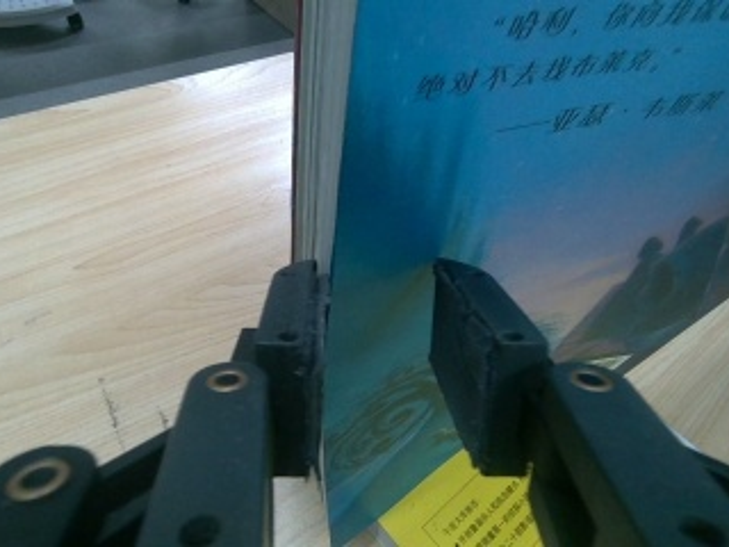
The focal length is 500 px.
Prompt: Q: distance between the point at (408, 96) and the point at (575, 247), in mm?
Response: A string stretched from the point at (408, 96) to the point at (575, 247) would measure 85 millimeters.

Prompt: Say the depth of the point at (206, 320). Use mm.
Response: The distance between the lens and the point at (206, 320) is 275 millimeters.

Prompt: Please tell me the depth of the point at (604, 295) as seen from the camera. Use mm.
Response: The z-distance from the camera to the point at (604, 295) is 181 millimeters.

Prompt: Let me check the distance from the point at (509, 194) to the point at (85, 151). Use mm.
Response: The Euclidean distance from the point at (509, 194) to the point at (85, 151) measures 348 millimeters.

Prompt: Distance of the point at (206, 320) relative to the point at (76, 397), in mm?
Response: Measured in 3D, the distance from the point at (76, 397) to the point at (206, 320) is 76 millimeters.

Prompt: Tell me: the point at (76, 397) or the point at (408, 96), which is nearer the camera?
Response: Depth-wise, of the point at (76, 397) and the point at (408, 96), the nearer is the point at (408, 96).

Prompt: quick q: the point at (85, 151) under 500 millimeters from the cam?
Response: yes

